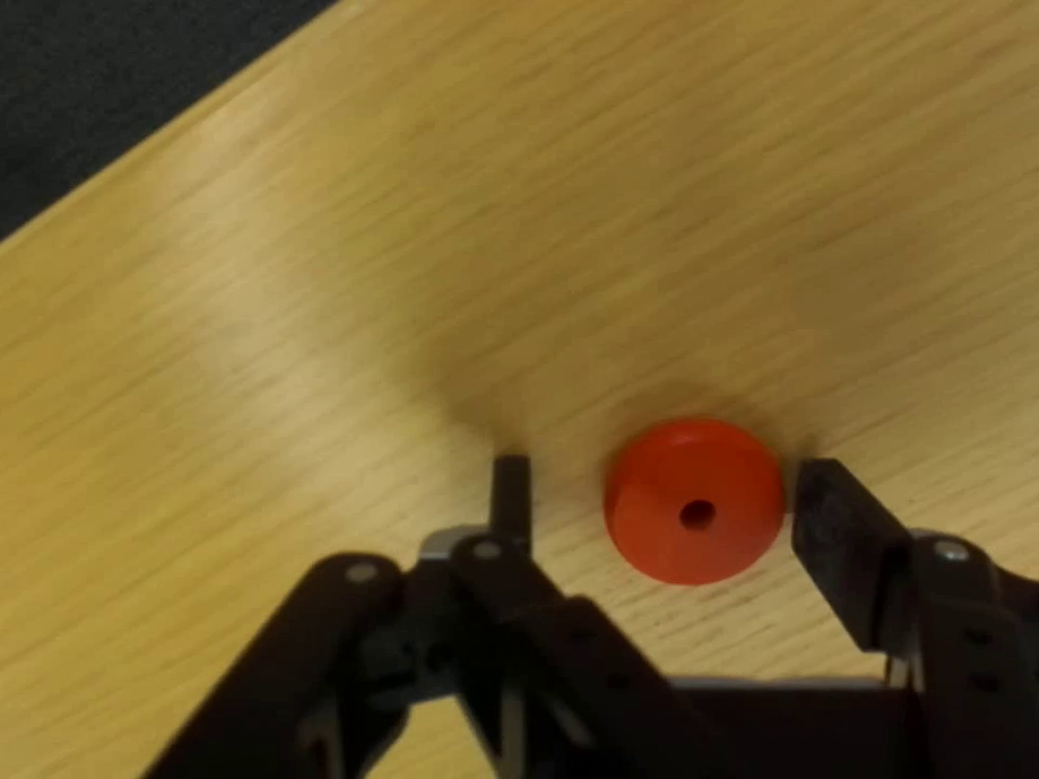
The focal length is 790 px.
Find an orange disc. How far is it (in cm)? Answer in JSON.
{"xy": [693, 488], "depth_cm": 15.7}
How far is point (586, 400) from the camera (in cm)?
16.2
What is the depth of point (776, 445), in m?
0.167
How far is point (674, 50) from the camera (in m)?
0.135
